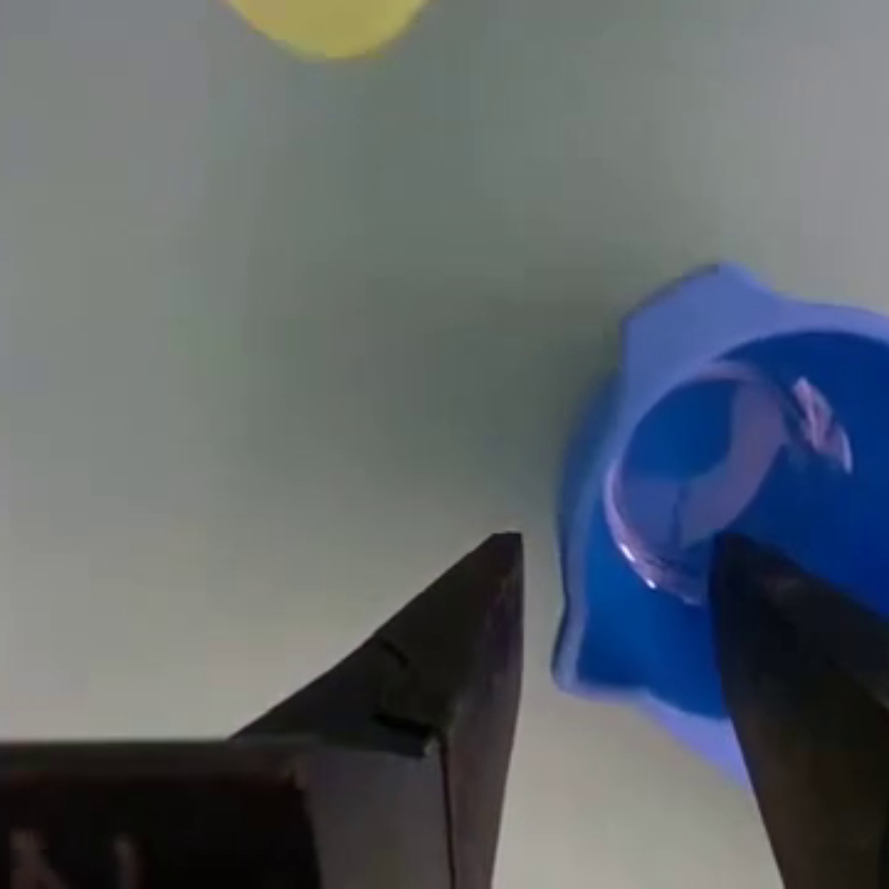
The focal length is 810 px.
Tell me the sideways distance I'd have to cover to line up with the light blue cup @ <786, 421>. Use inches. Right by 1 inch.
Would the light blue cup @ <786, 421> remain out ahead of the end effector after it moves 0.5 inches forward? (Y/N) Y.
